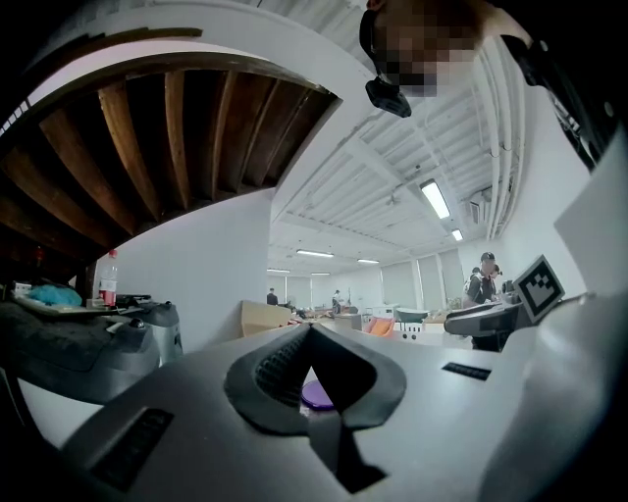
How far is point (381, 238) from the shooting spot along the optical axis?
3764mm

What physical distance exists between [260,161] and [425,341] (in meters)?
3.88

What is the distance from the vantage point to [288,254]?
4.25 m

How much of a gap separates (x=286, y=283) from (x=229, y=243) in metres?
4.42

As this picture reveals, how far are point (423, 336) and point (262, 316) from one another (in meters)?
2.99

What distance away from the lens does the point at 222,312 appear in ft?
3.90

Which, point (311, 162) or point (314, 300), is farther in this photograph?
point (314, 300)

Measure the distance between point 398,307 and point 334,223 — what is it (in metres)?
4.24

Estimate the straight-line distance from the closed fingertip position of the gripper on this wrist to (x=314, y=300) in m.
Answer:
6.23

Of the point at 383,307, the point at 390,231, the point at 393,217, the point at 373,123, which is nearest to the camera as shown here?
the point at 373,123

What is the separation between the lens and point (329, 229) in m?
3.03

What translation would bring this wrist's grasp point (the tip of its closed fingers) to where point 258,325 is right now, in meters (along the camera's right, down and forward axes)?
(-0.456, 0.604, 1.096)

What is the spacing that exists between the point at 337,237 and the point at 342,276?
3071 millimetres

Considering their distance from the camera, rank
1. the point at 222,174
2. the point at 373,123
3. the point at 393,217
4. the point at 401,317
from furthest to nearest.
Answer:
the point at 401,317
the point at 393,217
the point at 222,174
the point at 373,123

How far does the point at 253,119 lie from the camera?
2.375 feet

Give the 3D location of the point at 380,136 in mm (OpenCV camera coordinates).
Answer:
(709, -1143, 1173)

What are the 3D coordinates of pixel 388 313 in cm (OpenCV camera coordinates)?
(288.9, 226.3, 481.3)

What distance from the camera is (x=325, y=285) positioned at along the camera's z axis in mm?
6138

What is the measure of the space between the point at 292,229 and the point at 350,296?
425.3 cm

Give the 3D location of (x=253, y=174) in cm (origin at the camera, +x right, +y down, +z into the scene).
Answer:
(-57.5, -80.9, 139.2)

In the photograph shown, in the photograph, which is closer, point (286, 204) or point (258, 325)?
point (258, 325)

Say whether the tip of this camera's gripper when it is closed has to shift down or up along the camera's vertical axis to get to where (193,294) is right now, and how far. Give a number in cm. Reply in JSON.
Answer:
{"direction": "down", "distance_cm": 32.4}

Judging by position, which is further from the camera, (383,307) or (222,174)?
(383,307)

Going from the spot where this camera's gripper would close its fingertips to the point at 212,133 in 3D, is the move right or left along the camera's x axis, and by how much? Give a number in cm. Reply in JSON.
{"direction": "left", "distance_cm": 58.3}

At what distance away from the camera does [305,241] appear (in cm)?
375.2

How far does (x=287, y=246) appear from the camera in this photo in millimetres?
4056

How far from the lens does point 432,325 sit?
7.944ft
